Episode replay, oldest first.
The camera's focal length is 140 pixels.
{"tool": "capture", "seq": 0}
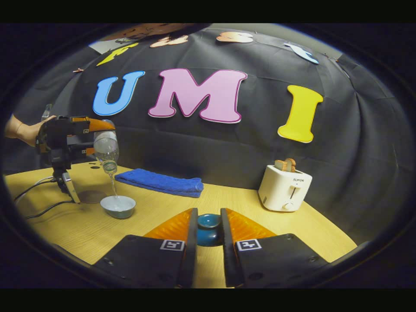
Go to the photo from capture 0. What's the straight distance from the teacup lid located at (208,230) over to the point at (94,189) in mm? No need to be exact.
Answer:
About 458 mm, straight-line.
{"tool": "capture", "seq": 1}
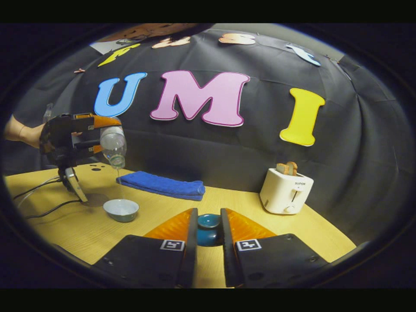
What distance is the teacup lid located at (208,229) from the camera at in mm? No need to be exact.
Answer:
The camera is 108 mm from the teacup lid located at (208,229).
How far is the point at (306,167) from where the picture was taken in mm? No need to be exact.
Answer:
Roughly 509 mm from the viewpoint.
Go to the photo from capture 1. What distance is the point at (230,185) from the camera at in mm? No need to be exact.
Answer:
The camera is 590 mm from the point at (230,185).
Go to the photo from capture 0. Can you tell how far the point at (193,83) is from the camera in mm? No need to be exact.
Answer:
The camera is 518 mm from the point at (193,83).
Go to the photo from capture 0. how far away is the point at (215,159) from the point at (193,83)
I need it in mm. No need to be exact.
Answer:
I'd say 387 mm.
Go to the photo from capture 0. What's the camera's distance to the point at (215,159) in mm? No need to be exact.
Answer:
Around 573 mm.
